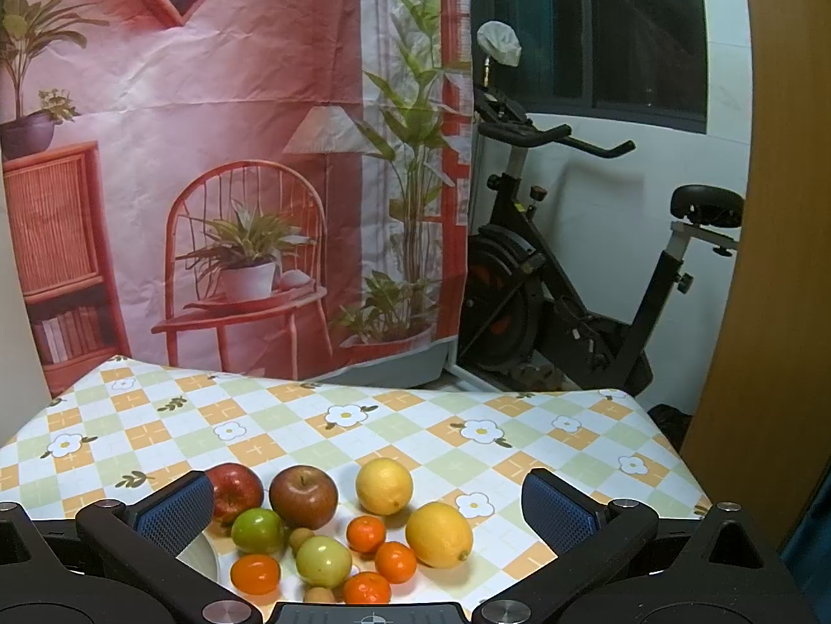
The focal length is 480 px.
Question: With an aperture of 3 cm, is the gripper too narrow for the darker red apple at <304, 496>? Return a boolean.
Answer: True

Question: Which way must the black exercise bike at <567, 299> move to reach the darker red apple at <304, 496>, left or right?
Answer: Left.

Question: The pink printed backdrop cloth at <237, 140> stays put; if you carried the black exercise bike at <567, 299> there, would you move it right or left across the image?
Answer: Left.

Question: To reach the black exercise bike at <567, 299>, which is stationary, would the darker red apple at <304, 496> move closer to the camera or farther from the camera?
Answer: Farther.

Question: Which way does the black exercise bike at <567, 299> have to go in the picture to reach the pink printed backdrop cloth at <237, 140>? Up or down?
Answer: Up.

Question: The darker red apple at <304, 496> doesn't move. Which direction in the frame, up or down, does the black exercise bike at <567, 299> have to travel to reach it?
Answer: Down.

